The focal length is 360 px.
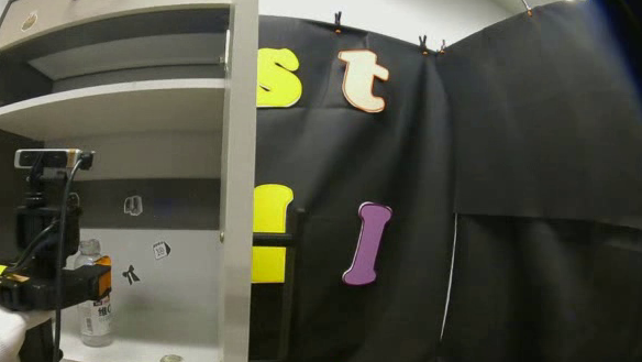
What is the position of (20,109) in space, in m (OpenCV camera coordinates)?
(-0.413, -0.149, 0.357)

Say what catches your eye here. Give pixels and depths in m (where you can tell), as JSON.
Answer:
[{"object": "bottle", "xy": [96, 306]}, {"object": "small round flat disc", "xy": [170, 360], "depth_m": 0.383}]

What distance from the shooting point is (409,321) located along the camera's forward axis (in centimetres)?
109.3

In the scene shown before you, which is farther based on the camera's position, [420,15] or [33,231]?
[420,15]

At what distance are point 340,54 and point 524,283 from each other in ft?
3.300

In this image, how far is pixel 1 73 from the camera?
15.81 inches

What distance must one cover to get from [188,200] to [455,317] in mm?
1025

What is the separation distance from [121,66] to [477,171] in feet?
3.637

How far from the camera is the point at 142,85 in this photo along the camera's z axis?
38.3 cm

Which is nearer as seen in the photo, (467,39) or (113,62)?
(113,62)

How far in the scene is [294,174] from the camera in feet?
3.168

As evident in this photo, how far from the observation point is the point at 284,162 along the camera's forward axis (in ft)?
3.161

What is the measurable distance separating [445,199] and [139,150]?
3.334 feet

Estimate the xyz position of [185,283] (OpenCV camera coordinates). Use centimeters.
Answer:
(-24.5, 20.8, 57.3)

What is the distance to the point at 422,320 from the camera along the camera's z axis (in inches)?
43.79

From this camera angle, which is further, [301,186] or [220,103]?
[301,186]

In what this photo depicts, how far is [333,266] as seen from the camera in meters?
0.990

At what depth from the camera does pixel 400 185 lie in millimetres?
1143
